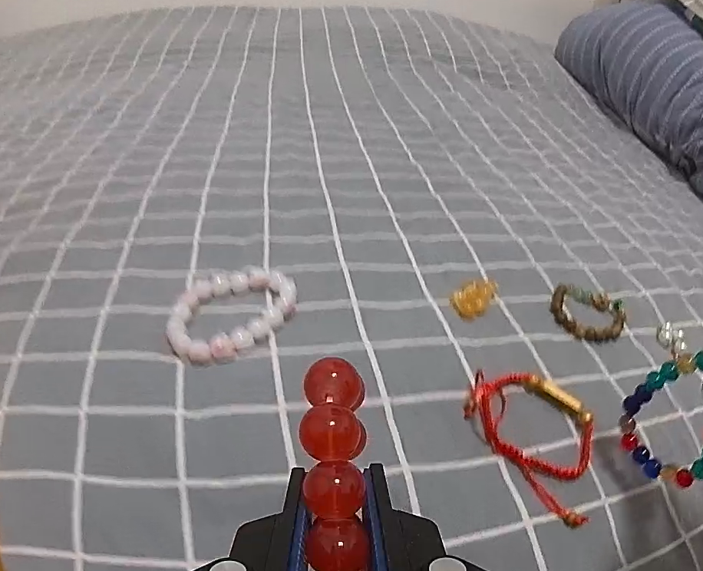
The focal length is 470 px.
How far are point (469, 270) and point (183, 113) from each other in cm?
40.9

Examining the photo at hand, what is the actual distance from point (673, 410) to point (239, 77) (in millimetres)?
685

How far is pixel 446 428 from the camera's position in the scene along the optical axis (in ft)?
0.703

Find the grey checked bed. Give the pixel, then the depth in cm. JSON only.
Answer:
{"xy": [260, 190], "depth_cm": 38.4}

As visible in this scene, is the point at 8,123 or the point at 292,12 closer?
the point at 8,123

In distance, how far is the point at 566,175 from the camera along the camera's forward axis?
0.530m

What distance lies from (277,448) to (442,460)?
0.246 feet

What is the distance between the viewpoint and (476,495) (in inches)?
7.45

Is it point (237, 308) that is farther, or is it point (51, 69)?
point (51, 69)

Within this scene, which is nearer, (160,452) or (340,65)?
(160,452)

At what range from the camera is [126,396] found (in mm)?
206

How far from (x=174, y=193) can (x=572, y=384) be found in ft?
1.074

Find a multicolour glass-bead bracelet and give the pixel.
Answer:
(635, 403)

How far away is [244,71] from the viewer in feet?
2.271

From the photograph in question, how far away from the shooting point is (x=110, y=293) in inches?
10.33

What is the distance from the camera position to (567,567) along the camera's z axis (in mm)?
164

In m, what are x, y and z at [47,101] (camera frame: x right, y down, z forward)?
(-0.467, -0.316, 0.595)

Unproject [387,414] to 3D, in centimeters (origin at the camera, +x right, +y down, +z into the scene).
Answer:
(1.7, 6.0, 21.6)

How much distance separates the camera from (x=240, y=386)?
0.721ft
